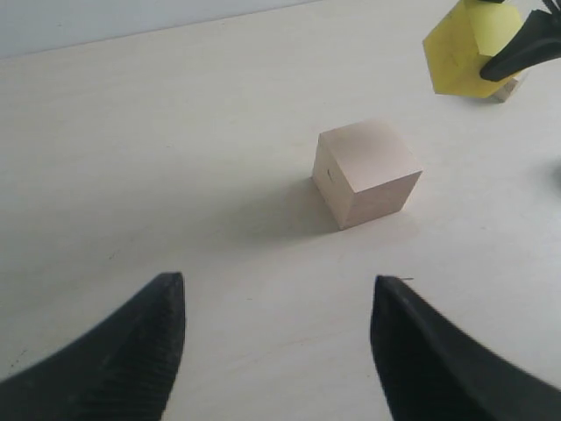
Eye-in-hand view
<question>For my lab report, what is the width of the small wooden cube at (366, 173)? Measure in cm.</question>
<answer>About 11.0 cm</answer>
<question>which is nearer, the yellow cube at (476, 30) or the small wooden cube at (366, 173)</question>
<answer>The yellow cube</answer>
